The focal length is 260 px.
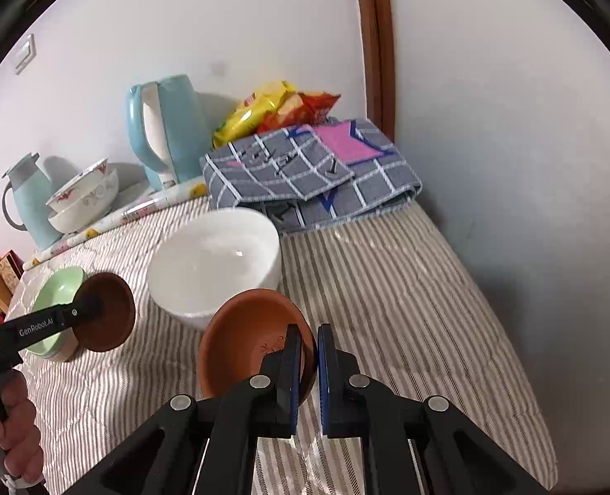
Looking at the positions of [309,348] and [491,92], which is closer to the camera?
[309,348]

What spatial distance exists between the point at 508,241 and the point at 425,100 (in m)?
0.284

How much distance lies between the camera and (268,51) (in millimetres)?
411

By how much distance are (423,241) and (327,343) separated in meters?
0.217

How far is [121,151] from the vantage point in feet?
1.494

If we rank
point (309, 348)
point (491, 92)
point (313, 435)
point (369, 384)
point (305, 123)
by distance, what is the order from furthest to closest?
point (305, 123)
point (491, 92)
point (313, 435)
point (309, 348)
point (369, 384)

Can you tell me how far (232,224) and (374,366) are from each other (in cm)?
18.3

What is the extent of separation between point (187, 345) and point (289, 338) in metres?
0.154

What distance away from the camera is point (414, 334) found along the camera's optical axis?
0.634 ft

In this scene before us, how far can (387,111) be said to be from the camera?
1.648 feet

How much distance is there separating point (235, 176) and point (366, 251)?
0.175 meters

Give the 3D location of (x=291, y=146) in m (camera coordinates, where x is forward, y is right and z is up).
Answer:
(0.339, -0.020, 0.142)

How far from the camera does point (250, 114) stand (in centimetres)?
40.2

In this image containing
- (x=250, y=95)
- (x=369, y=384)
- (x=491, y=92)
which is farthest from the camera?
(x=250, y=95)

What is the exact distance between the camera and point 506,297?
11.59 inches

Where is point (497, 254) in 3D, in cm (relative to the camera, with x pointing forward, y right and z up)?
(30.5, 28.9, -0.4)

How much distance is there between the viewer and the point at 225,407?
6.0 centimetres

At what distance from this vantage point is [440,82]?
314mm

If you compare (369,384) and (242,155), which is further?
(242,155)

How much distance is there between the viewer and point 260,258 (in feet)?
0.738

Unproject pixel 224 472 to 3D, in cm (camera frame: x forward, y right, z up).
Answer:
(3.7, -1.8, -4.9)

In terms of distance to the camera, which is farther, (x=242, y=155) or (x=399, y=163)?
(x=242, y=155)

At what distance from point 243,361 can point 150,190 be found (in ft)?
1.552
